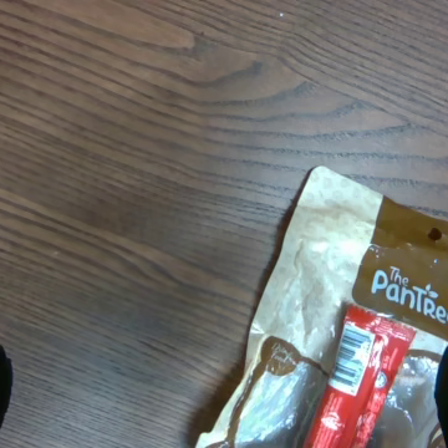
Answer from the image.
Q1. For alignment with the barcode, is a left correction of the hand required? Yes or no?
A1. No.

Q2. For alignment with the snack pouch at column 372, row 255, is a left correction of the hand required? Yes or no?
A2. No.

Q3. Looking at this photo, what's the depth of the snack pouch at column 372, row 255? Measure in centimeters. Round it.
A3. Roughly 22 cm.

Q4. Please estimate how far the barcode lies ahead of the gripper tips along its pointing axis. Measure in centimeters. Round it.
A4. Roughly 9 cm.

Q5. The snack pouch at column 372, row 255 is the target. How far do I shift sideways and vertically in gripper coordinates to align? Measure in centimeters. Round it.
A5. 8 cm to the right, then 4 cm down.

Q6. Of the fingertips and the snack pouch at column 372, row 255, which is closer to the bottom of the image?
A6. The fingertips.

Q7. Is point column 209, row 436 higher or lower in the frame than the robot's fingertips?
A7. Lower.

